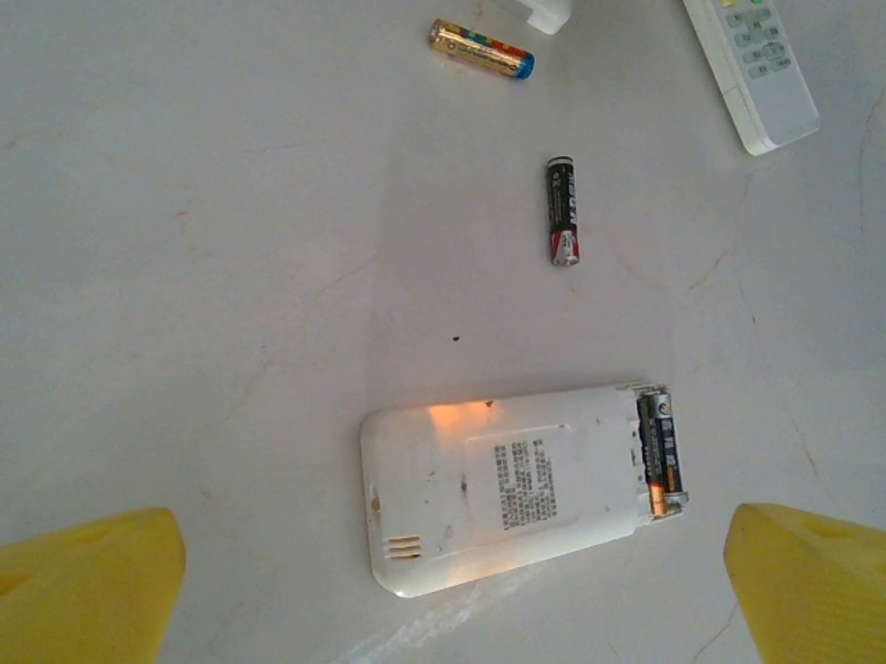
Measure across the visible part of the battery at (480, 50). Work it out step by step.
Physical size ≈ 4.3 cm
Endpoints: (431, 31), (532, 70)
Size in pixels = √((532 - 431)² + (70 - 31)²) = 108 px
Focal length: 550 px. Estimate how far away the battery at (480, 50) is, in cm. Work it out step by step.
Distance from the camera = focal length × physical size / size in pixels = 550 × 4.3 / 108 = 21.9 cm
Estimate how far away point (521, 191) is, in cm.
21.1
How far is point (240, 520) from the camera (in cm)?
15.0
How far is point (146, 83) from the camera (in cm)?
15.7
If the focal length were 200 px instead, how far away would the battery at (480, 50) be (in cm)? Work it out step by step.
Distance from the camera = focal length × physical size / size in pixels = 200 × 4.3 / 108 = 8.0 cm
